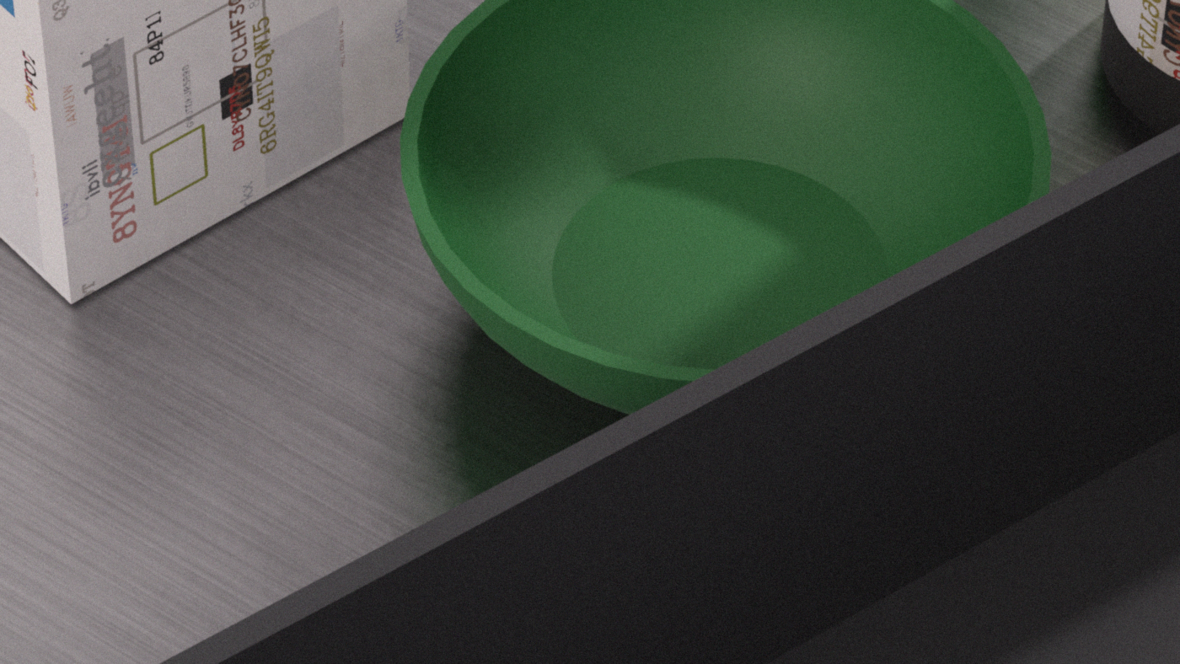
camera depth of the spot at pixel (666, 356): 80 centimeters
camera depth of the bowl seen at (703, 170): 83 centimeters
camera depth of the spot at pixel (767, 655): 75 centimeters
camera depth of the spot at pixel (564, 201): 82 centimeters
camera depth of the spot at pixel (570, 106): 83 centimeters
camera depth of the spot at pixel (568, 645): 71 centimeters
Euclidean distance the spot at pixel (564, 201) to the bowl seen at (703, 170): 3 centimeters
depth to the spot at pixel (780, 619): 75 centimeters
